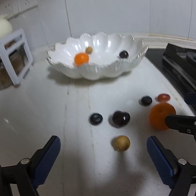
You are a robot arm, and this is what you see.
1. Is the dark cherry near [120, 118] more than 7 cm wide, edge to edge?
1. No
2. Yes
1
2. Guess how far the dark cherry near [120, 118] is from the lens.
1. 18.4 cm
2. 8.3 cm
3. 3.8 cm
1
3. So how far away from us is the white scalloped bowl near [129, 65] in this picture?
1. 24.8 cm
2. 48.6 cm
1
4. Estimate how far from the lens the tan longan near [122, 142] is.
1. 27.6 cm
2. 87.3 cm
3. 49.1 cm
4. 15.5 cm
4
